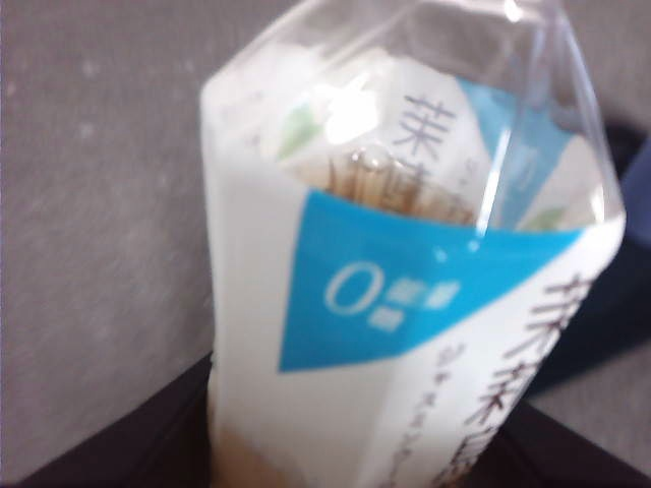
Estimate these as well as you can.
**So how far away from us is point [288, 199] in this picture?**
It's roughly 0.06 m from the lens.

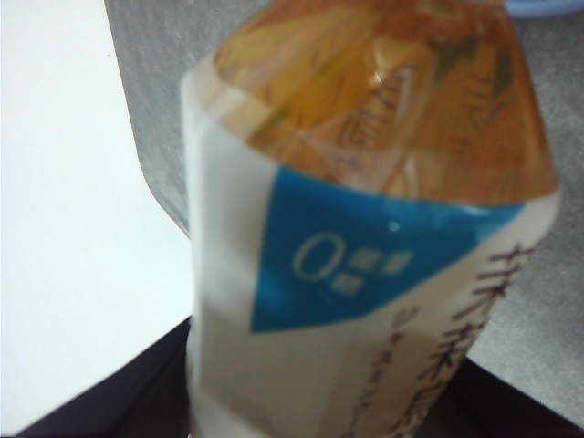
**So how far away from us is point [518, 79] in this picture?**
It's roughly 0.20 m from the lens.

